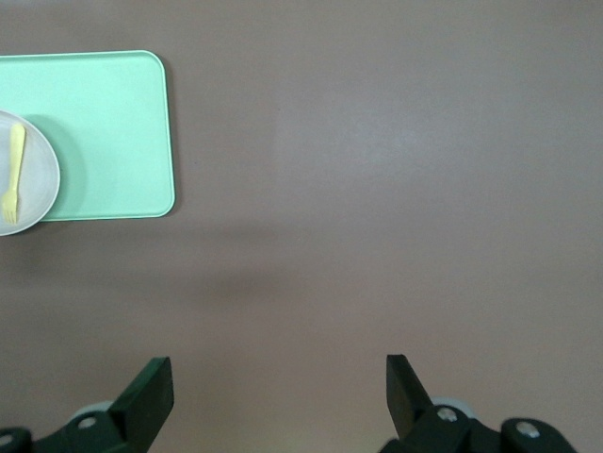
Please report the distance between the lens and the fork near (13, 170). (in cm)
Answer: Maybe 60.0 cm.
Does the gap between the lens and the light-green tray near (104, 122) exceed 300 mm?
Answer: yes
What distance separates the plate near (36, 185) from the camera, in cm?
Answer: Estimated at 60.8 cm.
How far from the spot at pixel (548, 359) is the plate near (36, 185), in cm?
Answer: ~93.6 cm
